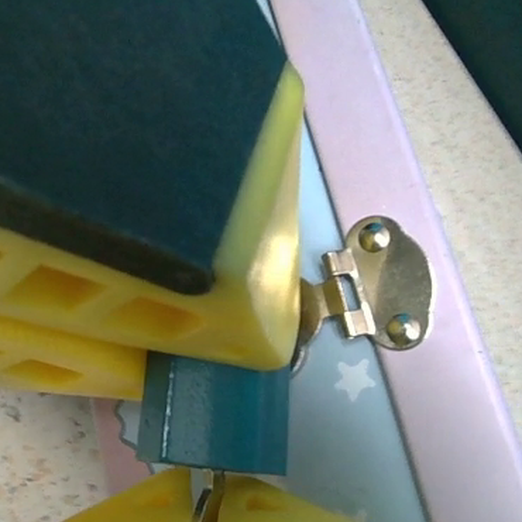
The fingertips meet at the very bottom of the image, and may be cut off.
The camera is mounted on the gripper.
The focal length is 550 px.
Measured at the fingertips, my distance to the hasp seen at (384, 282) is 4.9cm.
The distance between the camera and the key seen at (205, 491) comes out to 8.3cm.
The side-to-side move that centers the gripper on the key seen at (205, 491) is 0.1cm to the left.
